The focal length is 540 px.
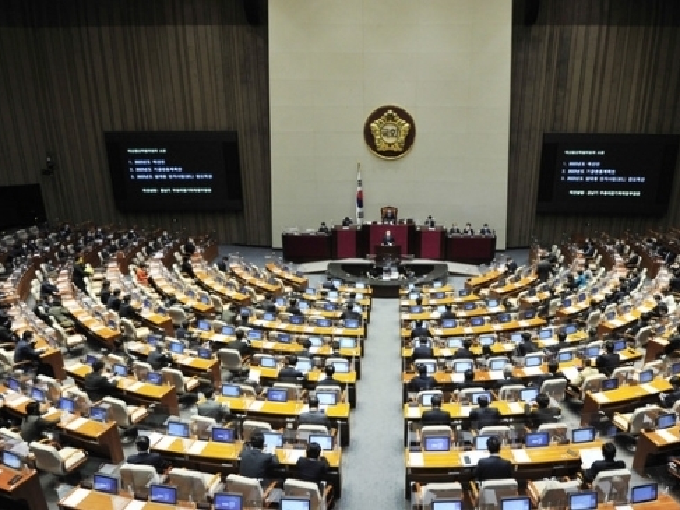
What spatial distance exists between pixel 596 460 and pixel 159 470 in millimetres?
6190

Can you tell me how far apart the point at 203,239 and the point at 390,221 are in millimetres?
8709

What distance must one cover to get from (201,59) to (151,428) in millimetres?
19247

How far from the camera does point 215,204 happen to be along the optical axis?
26.3m

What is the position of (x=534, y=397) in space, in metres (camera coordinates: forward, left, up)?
(9.40, -3.46, -2.54)

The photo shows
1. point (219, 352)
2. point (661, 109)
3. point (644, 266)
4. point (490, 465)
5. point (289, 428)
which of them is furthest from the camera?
point (661, 109)

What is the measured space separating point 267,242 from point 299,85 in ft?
25.2

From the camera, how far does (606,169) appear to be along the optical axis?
23627mm

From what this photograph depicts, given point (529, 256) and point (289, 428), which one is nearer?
point (289, 428)

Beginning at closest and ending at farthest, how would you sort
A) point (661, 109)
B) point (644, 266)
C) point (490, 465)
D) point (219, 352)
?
1. point (490, 465)
2. point (219, 352)
3. point (644, 266)
4. point (661, 109)

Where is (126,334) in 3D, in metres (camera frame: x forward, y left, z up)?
(13.77, 5.27, -1.97)

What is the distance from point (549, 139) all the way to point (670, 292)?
10570 mm

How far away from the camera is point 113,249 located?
2261 centimetres

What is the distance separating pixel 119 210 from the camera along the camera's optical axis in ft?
89.5

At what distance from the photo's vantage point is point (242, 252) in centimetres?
2644

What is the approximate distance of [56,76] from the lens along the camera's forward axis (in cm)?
2599

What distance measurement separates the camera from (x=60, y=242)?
2315 centimetres

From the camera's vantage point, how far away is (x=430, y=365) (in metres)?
10.8

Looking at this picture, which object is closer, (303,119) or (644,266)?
(644,266)

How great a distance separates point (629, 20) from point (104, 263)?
24050 millimetres

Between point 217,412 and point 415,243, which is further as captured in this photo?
point 415,243

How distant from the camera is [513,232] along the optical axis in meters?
25.5

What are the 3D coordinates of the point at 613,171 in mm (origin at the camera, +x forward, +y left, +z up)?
(23636, -12380, 3791)
